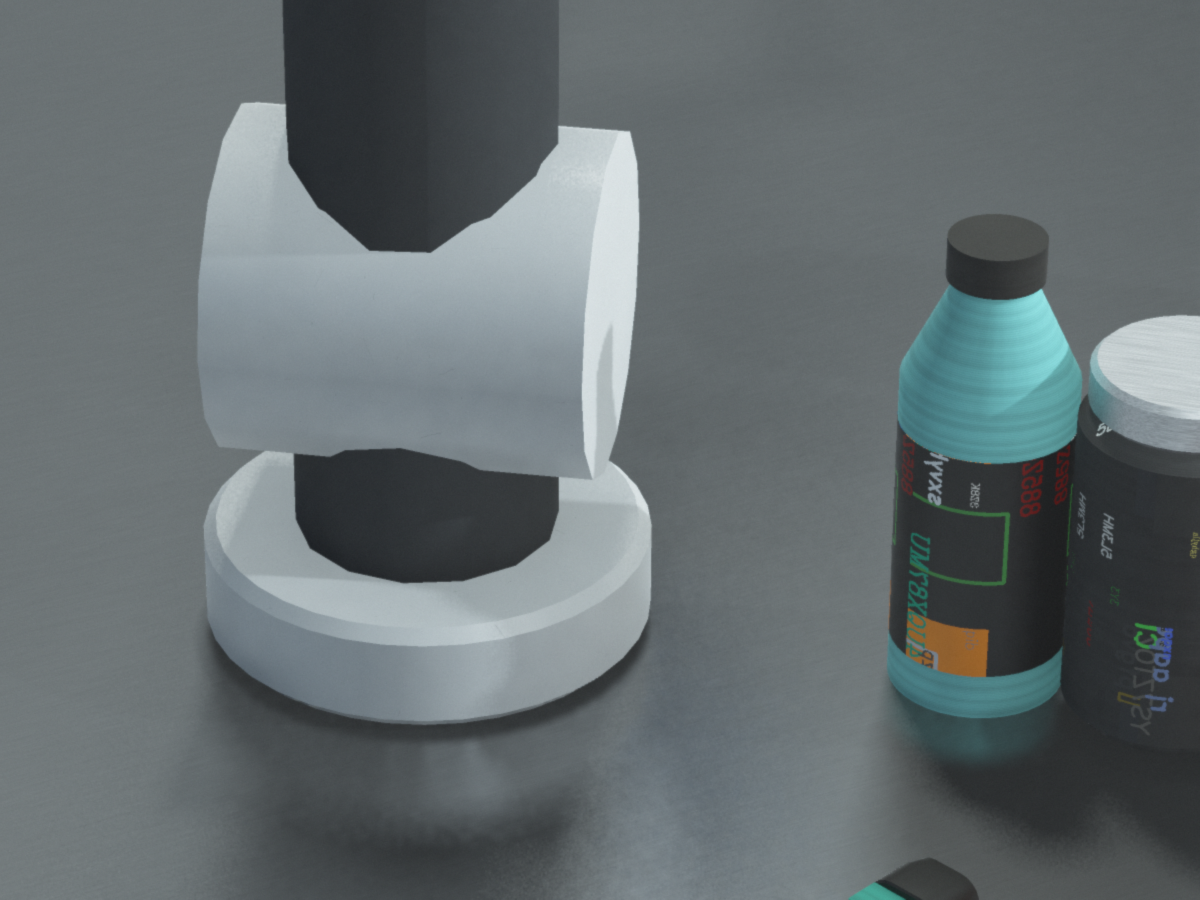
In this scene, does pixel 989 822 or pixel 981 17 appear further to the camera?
pixel 981 17

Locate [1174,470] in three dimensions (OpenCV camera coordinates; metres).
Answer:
(0.167, 0.006, 1.362)

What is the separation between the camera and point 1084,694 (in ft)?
4.649

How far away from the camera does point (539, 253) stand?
53.96 inches

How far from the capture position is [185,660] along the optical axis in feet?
4.786

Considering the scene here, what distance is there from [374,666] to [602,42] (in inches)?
19.47

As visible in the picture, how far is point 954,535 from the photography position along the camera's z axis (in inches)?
55.21

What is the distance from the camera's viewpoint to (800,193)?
1.737m

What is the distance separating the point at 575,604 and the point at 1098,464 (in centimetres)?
16.7

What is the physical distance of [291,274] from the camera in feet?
4.525

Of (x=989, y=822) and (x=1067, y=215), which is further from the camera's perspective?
(x=1067, y=215)

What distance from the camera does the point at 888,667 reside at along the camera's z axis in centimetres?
145.3

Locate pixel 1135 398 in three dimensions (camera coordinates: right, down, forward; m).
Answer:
(0.156, -0.015, 1.361)

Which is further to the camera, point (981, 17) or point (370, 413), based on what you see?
point (981, 17)

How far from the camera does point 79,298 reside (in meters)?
1.663

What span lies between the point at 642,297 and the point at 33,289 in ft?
0.713

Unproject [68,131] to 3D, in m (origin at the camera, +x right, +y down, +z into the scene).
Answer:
(-0.202, -0.121, 1.778)

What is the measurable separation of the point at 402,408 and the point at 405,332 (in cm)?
2.6

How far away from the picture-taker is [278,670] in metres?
1.432

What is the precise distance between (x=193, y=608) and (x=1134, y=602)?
30.4cm

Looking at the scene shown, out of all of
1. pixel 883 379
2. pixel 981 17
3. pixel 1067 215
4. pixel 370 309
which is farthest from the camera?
pixel 981 17

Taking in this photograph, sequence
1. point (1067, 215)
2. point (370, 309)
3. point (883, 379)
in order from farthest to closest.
point (1067, 215), point (883, 379), point (370, 309)

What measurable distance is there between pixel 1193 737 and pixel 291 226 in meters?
0.311
